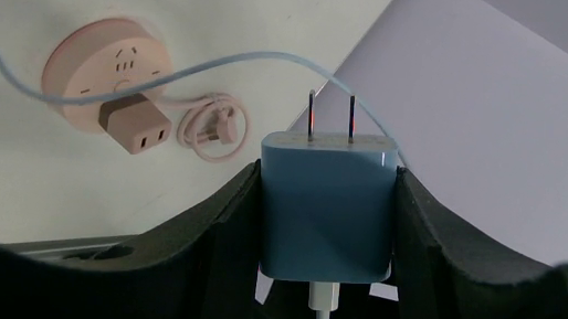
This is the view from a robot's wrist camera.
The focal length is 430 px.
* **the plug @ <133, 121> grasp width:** 5 cm
